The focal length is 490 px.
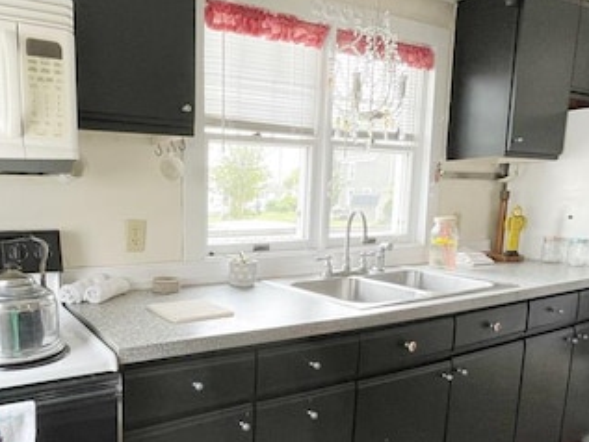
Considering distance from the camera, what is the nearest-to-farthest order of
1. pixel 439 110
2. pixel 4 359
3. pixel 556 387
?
pixel 4 359 → pixel 556 387 → pixel 439 110

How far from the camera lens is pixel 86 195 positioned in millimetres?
1665

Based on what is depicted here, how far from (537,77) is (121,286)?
7.46ft

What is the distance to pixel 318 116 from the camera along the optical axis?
2.45 meters

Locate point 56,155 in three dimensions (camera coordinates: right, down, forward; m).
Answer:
(-0.63, -0.17, 1.21)

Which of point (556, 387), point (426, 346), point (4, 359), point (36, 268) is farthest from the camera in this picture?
point (556, 387)

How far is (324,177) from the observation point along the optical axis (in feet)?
8.11

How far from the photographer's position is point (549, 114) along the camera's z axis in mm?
2887

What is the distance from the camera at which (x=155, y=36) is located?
1.47 metres

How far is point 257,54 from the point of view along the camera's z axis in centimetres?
223

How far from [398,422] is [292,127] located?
1340mm

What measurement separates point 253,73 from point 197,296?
1.04m

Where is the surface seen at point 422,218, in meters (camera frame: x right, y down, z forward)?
(0.65, 0.01, 2.88)

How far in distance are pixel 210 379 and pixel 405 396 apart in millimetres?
818

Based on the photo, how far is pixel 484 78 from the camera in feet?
9.24

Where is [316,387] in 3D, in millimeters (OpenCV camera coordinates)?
(59, 527, 1528)

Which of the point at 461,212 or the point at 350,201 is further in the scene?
the point at 461,212

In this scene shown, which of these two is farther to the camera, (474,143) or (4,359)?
(474,143)

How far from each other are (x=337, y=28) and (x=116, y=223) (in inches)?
54.7

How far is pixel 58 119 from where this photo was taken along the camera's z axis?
3.98 ft

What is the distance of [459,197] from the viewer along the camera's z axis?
3073 millimetres

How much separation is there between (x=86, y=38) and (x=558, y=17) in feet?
7.87

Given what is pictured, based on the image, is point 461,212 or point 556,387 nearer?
point 556,387
